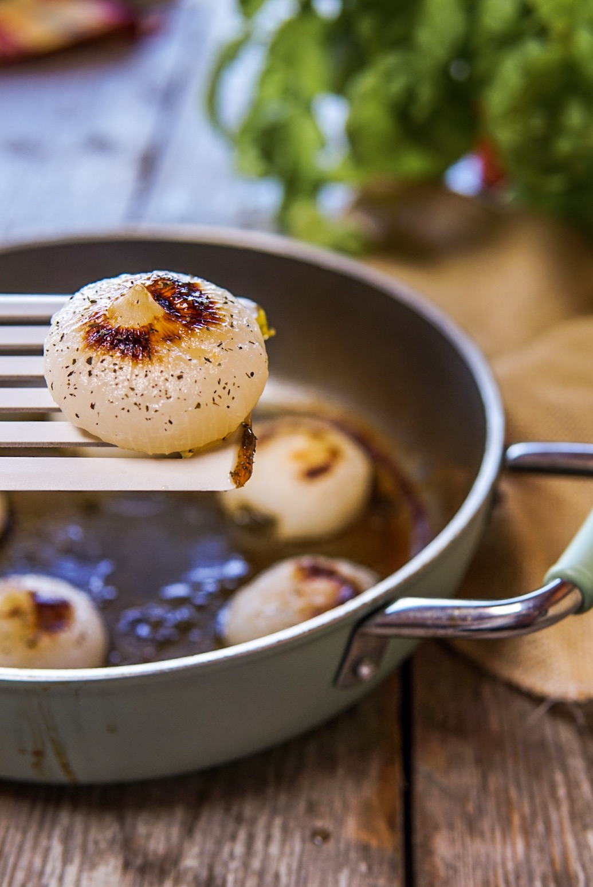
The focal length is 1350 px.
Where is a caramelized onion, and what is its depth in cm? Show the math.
Position in the image: (156, 362)
Endpoints: (46, 357), (266, 367)
Apparent size = √((266 − 46)² + (367 − 357)²) = 220 px
Actual size ≈ 5.4 cm
Distance from the camera = focal length × actual size / apparent size = 1350 × 5.4 / 220 = 33.1 cm
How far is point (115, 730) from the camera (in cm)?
36.3
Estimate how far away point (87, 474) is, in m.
0.329
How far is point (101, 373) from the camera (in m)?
0.329
